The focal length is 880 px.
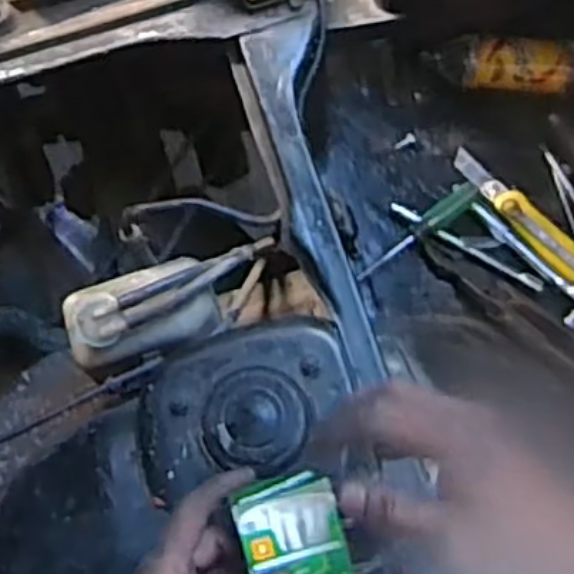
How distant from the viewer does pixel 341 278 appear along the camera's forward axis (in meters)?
0.687

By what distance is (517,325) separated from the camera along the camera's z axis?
848 mm

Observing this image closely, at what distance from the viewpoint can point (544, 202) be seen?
0.934m

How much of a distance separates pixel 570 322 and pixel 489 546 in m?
0.468

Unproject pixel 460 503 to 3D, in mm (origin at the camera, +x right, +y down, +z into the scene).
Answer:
(84, 106, 447)

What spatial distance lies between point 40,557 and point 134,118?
63.5cm

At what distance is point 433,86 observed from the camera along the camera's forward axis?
3.148 feet

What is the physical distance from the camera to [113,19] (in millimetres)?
757

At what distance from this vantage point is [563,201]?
933 millimetres

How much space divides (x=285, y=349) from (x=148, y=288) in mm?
152

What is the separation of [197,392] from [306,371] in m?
0.084

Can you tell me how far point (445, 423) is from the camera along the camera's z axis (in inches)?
17.75

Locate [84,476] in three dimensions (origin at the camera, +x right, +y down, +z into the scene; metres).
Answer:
(-0.161, 0.149, 0.690)

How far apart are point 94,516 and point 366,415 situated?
301 mm

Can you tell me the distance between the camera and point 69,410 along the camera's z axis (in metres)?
0.868

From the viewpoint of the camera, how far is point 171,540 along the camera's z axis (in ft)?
1.604

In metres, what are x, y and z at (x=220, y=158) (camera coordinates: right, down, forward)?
(-0.088, -0.165, 1.119)

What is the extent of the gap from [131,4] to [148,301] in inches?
10.24
